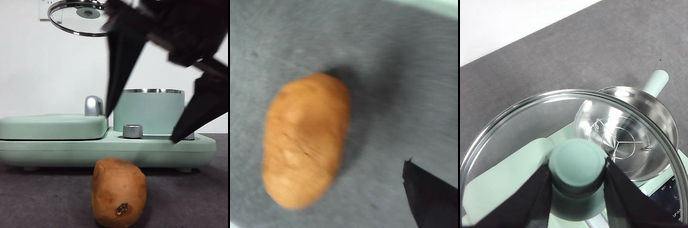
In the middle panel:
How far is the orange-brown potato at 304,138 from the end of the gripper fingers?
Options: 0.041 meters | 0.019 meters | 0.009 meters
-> 0.041 meters
